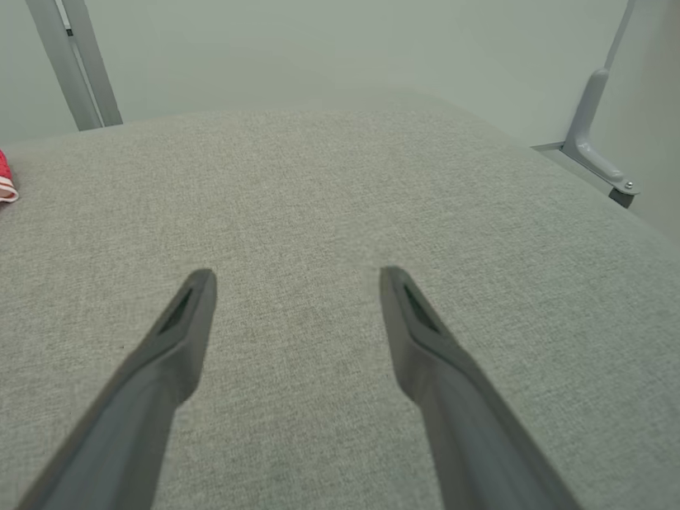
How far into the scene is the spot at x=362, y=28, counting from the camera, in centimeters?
around 69.2 centimeters

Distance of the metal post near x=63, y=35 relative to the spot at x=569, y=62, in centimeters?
around 94.4 centimeters

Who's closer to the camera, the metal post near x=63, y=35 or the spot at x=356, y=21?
the metal post near x=63, y=35

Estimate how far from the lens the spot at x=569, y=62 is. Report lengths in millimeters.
around 884 millimeters

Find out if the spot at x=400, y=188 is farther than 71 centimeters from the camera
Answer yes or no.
no

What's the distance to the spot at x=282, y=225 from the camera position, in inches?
around 10.0 inches

